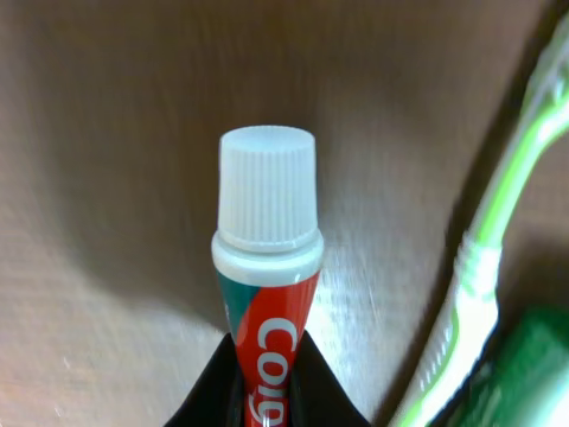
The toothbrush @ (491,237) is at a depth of three inches.
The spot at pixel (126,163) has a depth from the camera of three inches.
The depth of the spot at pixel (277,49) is three inches.
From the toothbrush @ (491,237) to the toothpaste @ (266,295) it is two inches.
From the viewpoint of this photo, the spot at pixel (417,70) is three inches away.
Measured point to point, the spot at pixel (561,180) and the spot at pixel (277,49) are three inches apart.
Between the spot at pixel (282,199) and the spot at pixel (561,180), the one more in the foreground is the spot at pixel (282,199).
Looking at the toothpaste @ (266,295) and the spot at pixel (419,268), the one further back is the spot at pixel (419,268).
